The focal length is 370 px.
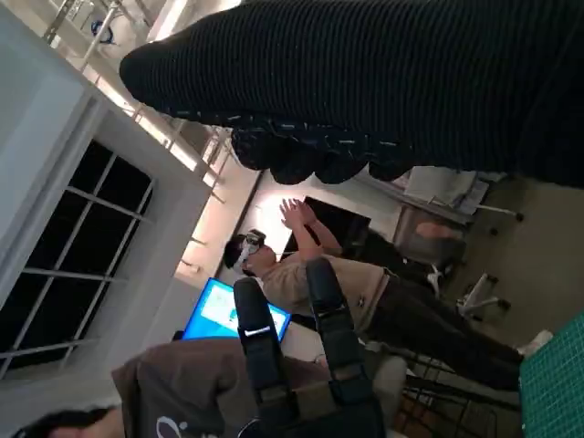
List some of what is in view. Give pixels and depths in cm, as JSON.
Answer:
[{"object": "person", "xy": [365, 292], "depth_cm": 119.3}]

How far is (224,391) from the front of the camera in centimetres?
66.3

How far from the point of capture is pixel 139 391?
682 millimetres

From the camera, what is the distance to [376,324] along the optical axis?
1203 mm

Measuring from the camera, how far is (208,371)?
26.65 inches

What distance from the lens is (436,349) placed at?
1188 mm
